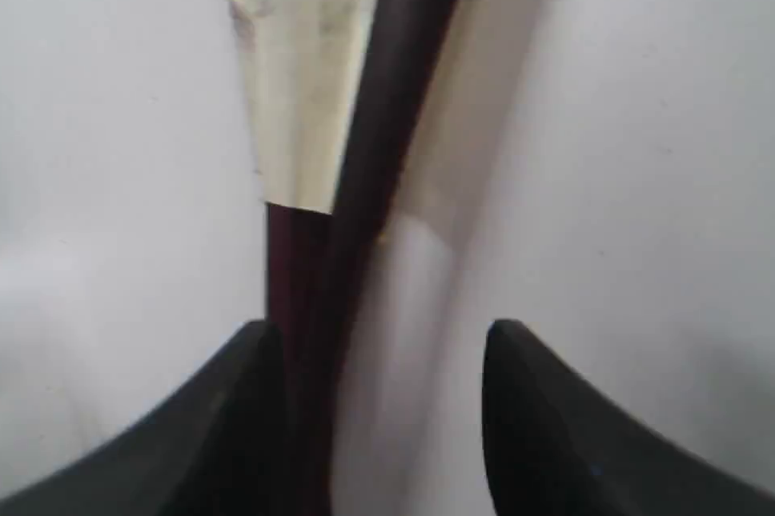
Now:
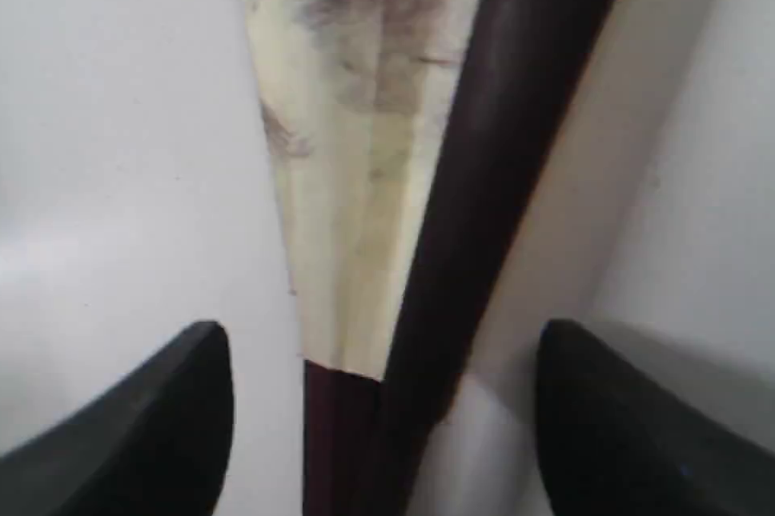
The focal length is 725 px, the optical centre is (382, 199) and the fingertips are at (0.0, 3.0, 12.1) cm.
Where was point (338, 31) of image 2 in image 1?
out of view
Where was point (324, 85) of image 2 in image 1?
out of view
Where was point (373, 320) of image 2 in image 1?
[323, 161]
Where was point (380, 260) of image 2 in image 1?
[330, 105]
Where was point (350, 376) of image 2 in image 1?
[304, 213]
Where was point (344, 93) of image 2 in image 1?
out of view
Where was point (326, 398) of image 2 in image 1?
[285, 234]
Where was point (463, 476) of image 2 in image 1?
[404, 322]
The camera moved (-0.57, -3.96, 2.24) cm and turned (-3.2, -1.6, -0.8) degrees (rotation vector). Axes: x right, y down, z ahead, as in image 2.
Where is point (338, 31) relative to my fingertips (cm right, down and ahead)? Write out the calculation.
Same point in image 1: out of view, so can't triangulate
Depth ≈ 12.0 cm
Right of the camera = (x - centre x) · depth / focal length = (338 - 382) · 12.0 / 725 = -0.7 cm
Down from the camera = (y - centre y) · depth / focal length = (31 - 199) · 12.0 / 725 = -2.8 cm
From the fingertips = (right, down, depth) - fingertips = (-0.7, -2.8, 12.0) - (0.0, 3.0, 12.1) = (-0.7, -5.8, -0.1) cm
Would closing now pinch that exact spot? no
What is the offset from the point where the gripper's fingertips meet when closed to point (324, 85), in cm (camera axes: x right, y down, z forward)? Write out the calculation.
Same point in image 1: out of view, so can't triangulate
Depth ≈ 12.4 cm
Right of the camera = (x - centre x) · depth / focal length = (324 - 382) · 12.4 / 725 = -1.0 cm
Down from the camera = (y - centre y) · depth / focal length = (85 - 199) · 12.4 / 725 = -1.9 cm
From the fingertips = (right, down, depth) - fingertips = (-1.0, -1.9, 12.4) - (0.0, 3.0, 12.1) = (-1.0, -4.9, 0.3) cm
Would closing now pinch that exact spot? no
